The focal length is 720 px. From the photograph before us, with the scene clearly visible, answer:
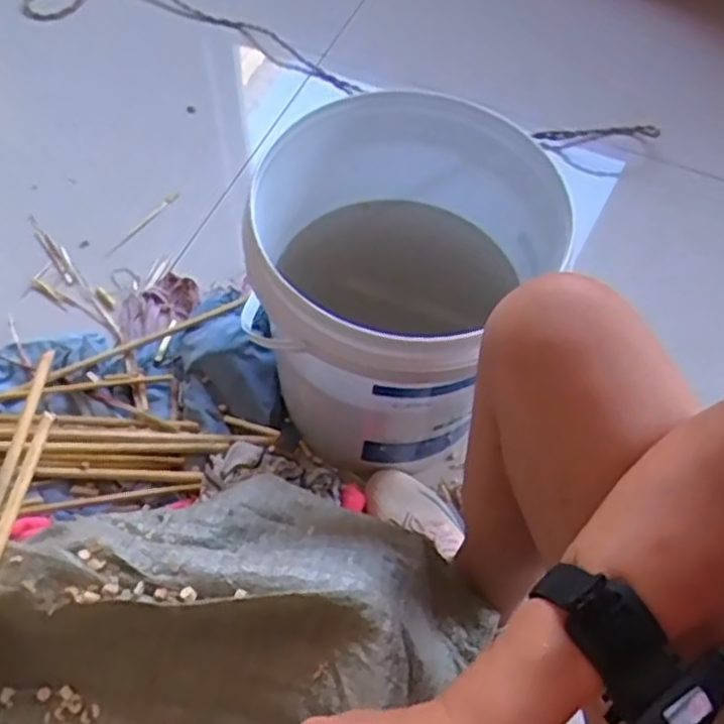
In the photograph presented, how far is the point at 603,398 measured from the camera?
16.00 inches

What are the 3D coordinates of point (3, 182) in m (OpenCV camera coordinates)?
(-0.542, -0.272, 1.082)

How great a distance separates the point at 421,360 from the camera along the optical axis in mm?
583

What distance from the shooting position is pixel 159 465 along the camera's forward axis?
2.743 ft

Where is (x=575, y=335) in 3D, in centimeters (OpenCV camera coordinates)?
(12.3, -1.5, 41.4)

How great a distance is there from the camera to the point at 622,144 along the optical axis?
4.205ft

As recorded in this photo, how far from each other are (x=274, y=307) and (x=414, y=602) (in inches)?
10.73

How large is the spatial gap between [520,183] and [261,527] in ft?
1.38

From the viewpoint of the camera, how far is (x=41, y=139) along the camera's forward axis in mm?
1149

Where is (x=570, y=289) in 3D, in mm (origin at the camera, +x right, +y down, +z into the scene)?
(125, -43, 431)

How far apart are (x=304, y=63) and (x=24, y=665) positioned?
1060 mm

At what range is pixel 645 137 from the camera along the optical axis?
49.19 inches

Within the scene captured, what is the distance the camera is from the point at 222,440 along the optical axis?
844 mm

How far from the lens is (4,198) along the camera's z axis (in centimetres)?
106.6

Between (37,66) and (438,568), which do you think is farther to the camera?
(37,66)

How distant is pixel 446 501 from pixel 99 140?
2.555 feet

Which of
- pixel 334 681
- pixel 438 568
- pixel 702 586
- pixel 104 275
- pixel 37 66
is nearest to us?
pixel 702 586

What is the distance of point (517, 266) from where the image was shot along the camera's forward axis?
79.4cm

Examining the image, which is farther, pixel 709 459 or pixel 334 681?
pixel 334 681

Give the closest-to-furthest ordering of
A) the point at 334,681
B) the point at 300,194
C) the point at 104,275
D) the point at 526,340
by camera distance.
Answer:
the point at 526,340 < the point at 334,681 < the point at 300,194 < the point at 104,275

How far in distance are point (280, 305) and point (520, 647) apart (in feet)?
1.17

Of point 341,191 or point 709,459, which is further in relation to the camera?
point 341,191

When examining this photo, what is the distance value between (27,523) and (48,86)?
2.678ft
